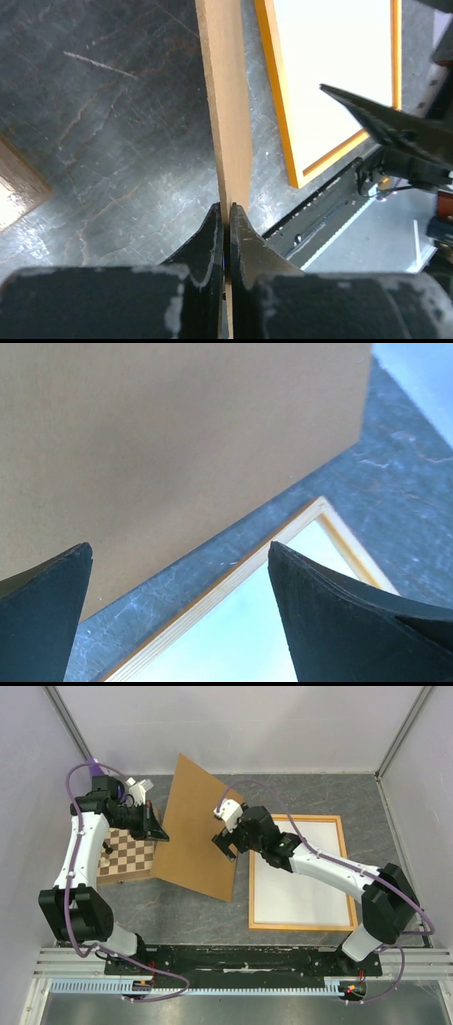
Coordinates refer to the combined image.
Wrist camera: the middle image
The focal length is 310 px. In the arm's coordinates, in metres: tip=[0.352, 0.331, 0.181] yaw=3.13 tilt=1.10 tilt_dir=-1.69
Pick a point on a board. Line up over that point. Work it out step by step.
Board: at (130, 435)
Where the gripper would land: (148, 563)
Offset right in the picture: about -0.023 m
Offset up in the picture: about 0.085 m
Picture right, in the arm's axes = (cos(yaw), sin(yaw)) = (cos(3.13), sin(3.13)) = (-1.000, 0.012)
Picture up, in the arm's axes = (-sin(yaw), cos(yaw)) = (-0.012, -1.000)
Move = offset right * picture right + offset up * picture up = -0.023 * (-1.000, 0.012) + 0.085 * (-0.012, -1.000) = (0.022, -0.085) m
Goal = tip + move = (0.352, 0.331) + (0.022, -0.085) = (0.374, 0.246) m
Length of the move = sqrt(0.022^2 + (-0.085)^2) = 0.088 m
Lined up to begin with (within 0.02 m)? 0.088 >= 0.02, so no
